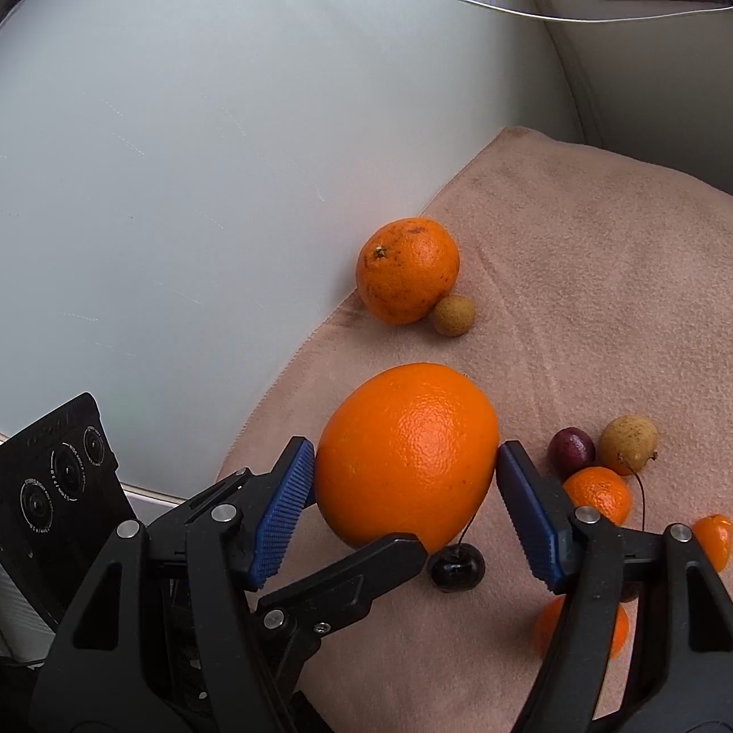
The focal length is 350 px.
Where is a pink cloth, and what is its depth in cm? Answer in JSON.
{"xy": [622, 283], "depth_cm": 16.7}
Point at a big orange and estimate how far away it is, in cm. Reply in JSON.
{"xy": [406, 454], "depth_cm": 9.9}
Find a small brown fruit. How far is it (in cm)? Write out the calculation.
Pixel: (453, 316)
Edge pixels: (431, 315), (475, 315)
Span in pixels = 475 - 431 = 44 px
Real span: about 2.7 cm
Distance from the camera = focal length * real span / span in pixels = 350 * 2.7 / 44 = 21.5 cm
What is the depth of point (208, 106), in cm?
14.2
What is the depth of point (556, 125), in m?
0.308
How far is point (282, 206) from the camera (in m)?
0.208
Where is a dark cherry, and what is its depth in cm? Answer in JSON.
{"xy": [456, 568], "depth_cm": 13.6}
